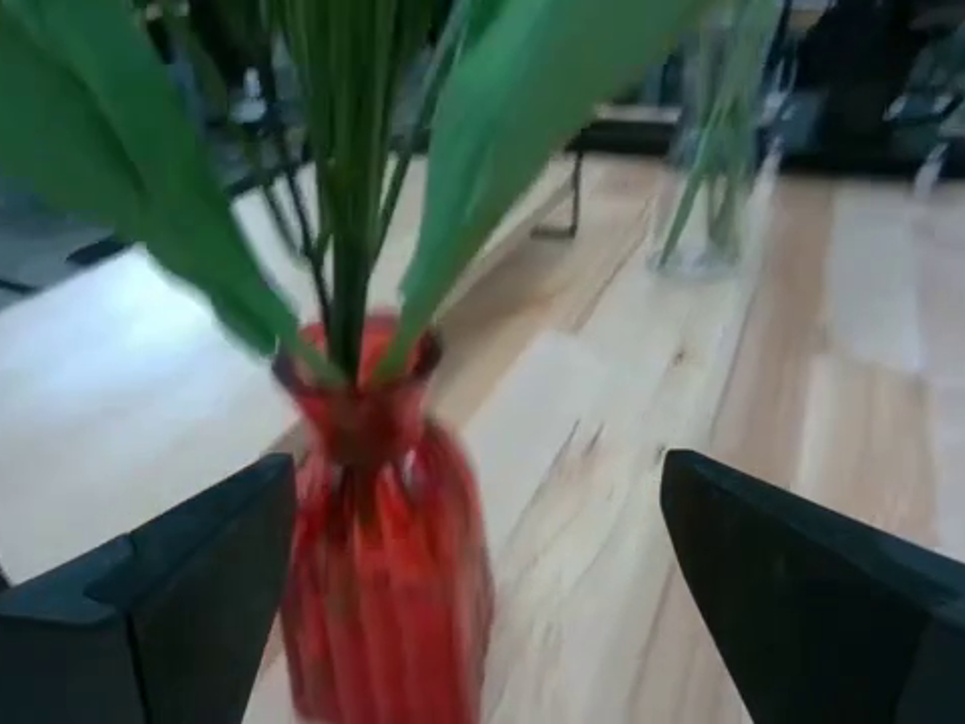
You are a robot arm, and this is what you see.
<question>From the wrist camera view, how far is the red vase from the fingertips?
a. 42 millimeters
b. 20 millimeters
c. 29 millimeters
d. 59 millimeters</question>
<answer>d. 59 millimeters</answer>
